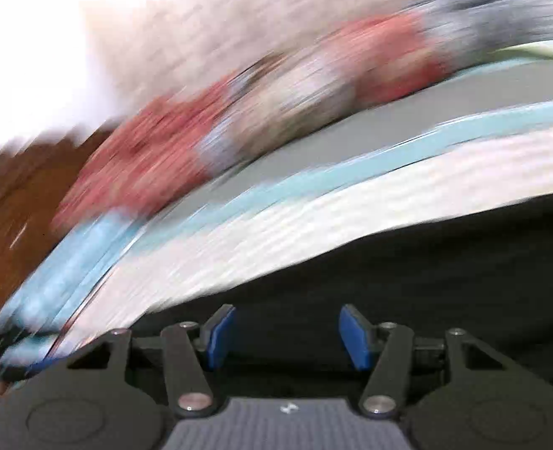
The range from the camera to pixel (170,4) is 3.7 feet.
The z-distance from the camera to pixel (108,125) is 4.7 feet.
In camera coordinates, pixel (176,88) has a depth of 4.5 feet.
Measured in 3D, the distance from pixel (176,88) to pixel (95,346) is 5.1 feet.
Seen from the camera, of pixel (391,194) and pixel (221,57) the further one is pixel (221,57).
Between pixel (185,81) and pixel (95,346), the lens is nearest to pixel (95,346).
